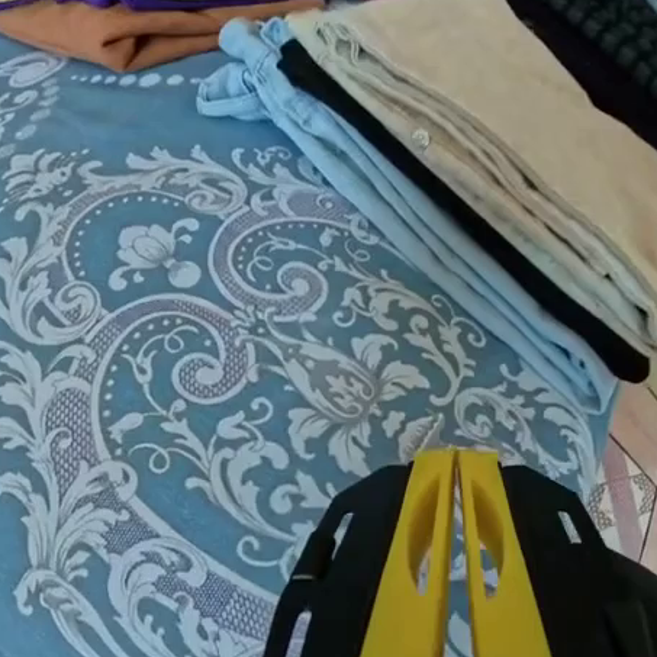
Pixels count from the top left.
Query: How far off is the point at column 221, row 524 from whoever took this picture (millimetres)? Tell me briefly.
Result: About 283 mm.
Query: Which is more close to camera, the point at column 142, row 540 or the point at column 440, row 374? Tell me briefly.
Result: That's the point at column 142, row 540.
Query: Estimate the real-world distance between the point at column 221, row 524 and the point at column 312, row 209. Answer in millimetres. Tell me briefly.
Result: Around 328 mm.
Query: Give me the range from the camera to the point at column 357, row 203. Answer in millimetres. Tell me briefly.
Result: Close to 471 mm.
